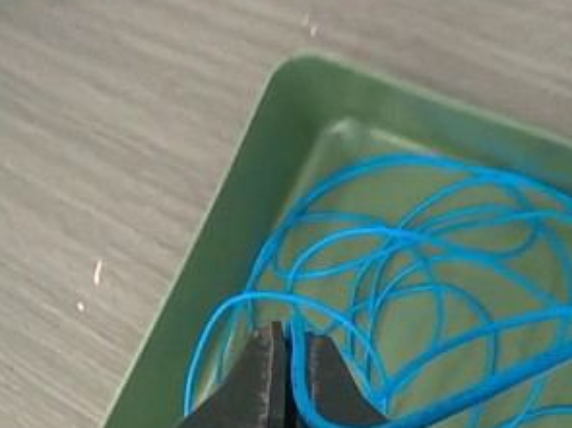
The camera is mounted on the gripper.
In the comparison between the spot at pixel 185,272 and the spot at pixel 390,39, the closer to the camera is the spot at pixel 185,272.
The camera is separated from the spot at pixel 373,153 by thirty-one centimetres.
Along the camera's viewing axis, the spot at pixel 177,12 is thirty-six centimetres out.
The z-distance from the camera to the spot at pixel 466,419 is twenty-seven centimetres.
